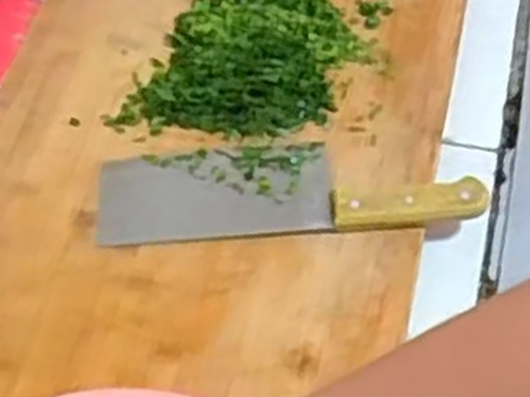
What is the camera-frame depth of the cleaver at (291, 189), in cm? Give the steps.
Opposite edges: (96, 205), (481, 181)
Real span parallel to the image plane ≈ 29.4 cm
Apparent span = √((481 − 96)² + (205 − 181)²) = 386 px
Focal length ≈ 960 px
Depth = focal length × real span ÷ apparent span = 960 × 29.4 ÷ 386 = 73.1 cm
